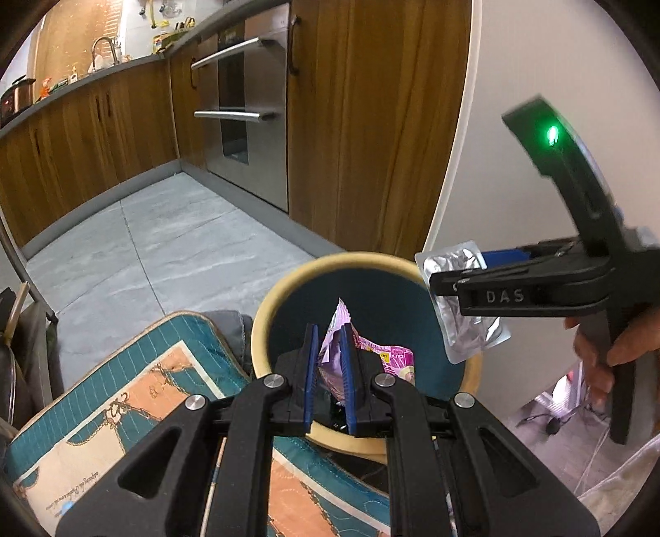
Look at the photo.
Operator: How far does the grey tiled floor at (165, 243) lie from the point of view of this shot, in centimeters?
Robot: Approximately 78.7 centimeters.
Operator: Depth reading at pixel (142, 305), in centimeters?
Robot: Pixel (142, 305) sits about 57.8 centimeters away.
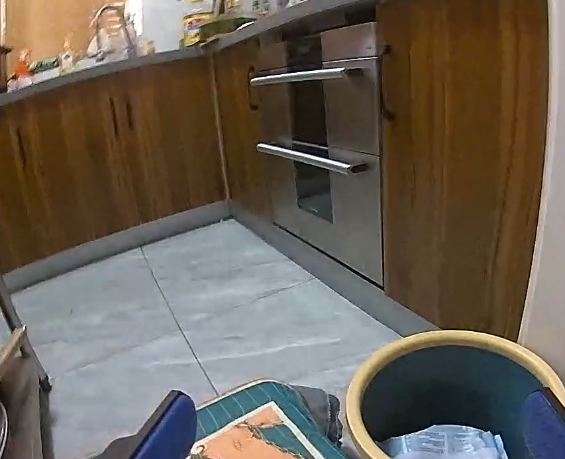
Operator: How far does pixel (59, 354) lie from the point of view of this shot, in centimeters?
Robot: Approximately 104.6 centimeters.
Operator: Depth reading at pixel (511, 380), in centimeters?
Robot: Pixel (511, 380) sits about 45.0 centimeters away.
